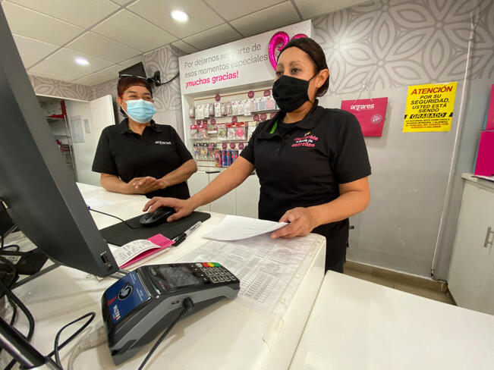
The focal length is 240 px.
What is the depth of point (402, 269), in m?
1.426
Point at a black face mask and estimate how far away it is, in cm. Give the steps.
Location: (291, 92)
Opposite edges: (275, 99), (316, 73)
Span in the image = sqrt((316 - 275)^2 + (99 - 73)^2) = 49 px
Physical span ≈ 15.4 cm
Distance = focal length * physical span / span in the image = 240 * 15.4 / 49 = 75.4 cm
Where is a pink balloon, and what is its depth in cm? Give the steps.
Location: (279, 44)
Opposite edges: (269, 61), (297, 33)
Span in the image = sqrt((297 - 269)^2 + (61 - 33)^2) = 40 px
Physical span ≈ 24.2 cm
Distance = focal length * physical span / span in the image = 240 * 24.2 / 40 = 145.2 cm
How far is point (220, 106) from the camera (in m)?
1.923
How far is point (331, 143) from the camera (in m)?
0.661
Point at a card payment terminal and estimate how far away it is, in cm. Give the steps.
Location: (159, 302)
Opposite edges: (106, 327), (224, 268)
Span in the image = sqrt((224 - 106)^2 + (327 - 268)^2) = 132 px
Physical span ≈ 17.2 cm
Distance = focal length * physical span / span in the image = 240 * 17.2 / 132 = 31.3 cm
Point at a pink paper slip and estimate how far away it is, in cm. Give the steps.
Location: (152, 251)
Opposite edges: (121, 268), (168, 238)
Span in the image = sqrt((168 - 121)^2 + (268 - 238)^2) = 56 px
Physical span ≈ 12.0 cm
Distance = focal length * physical span / span in the image = 240 * 12.0 / 56 = 51.4 cm
